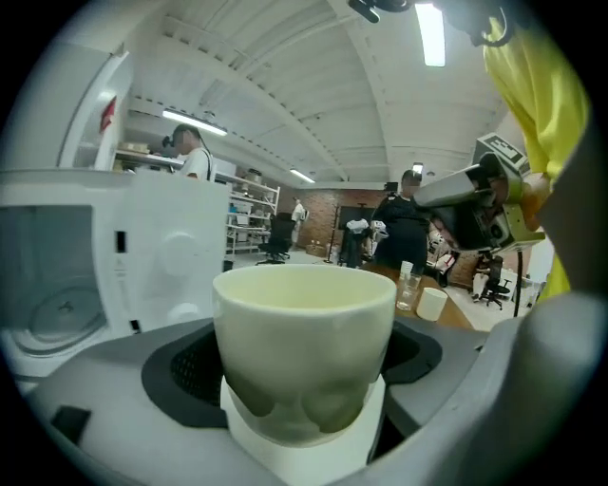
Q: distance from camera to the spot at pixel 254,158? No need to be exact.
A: 372 centimeters
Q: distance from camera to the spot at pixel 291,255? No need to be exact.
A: 427 centimeters
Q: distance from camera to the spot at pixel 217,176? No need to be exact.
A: 277 centimeters
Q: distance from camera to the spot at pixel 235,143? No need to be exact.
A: 294 centimeters
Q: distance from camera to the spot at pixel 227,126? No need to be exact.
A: 244 centimeters
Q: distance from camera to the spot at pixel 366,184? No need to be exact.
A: 444 centimeters
